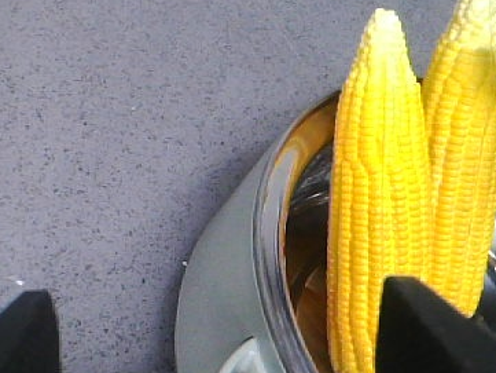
Operator: Work out how far left or right the corn at (378, 216) is from the claw. I need it in millimetres. Number only. Positive means left.
Robot: -78
Operator: Robot, how far forward along the tool axis is the corn at (378, 216) from your fingertips? I need it in millimetres. Number only.
Robot: 181
